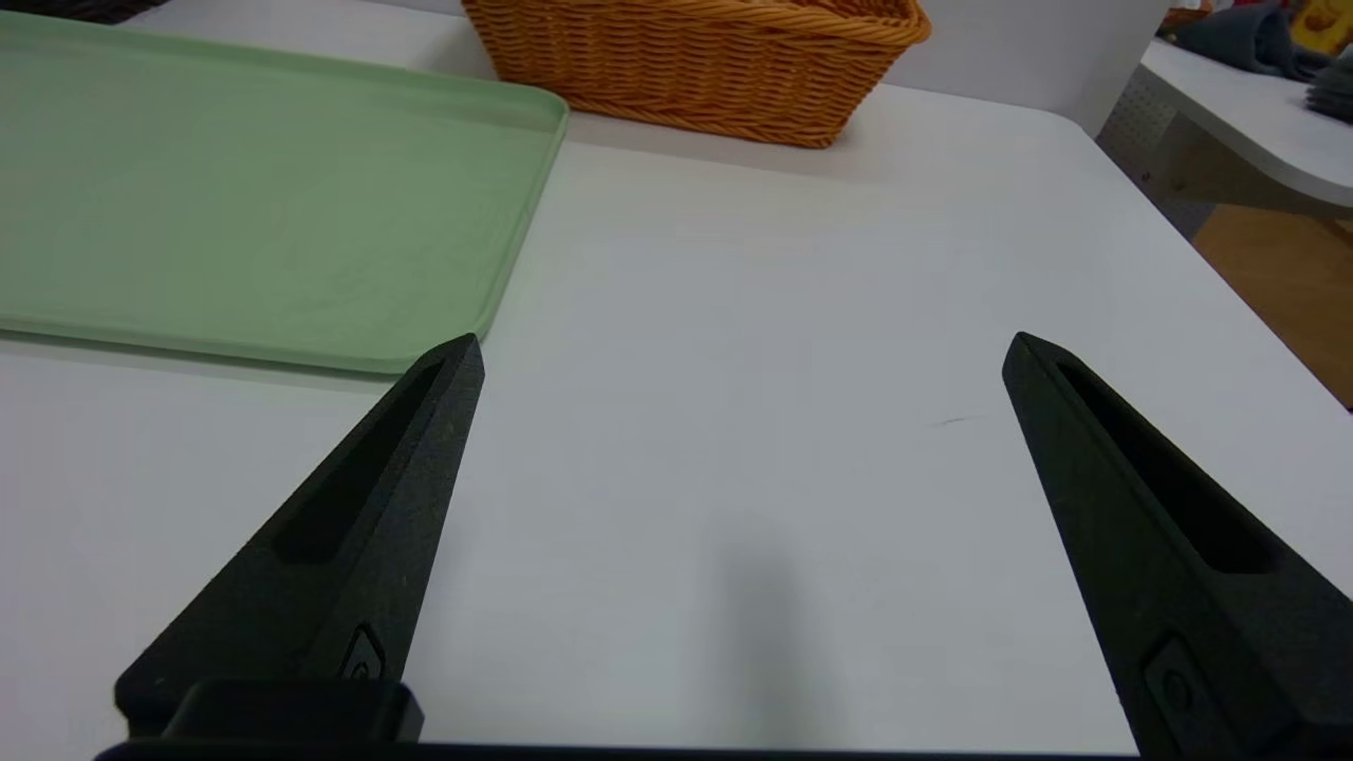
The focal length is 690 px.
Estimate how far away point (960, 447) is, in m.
0.269
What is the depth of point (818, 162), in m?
0.443
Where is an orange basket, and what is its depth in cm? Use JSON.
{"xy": [700, 68], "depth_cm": 41.3}
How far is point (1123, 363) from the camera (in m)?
0.325
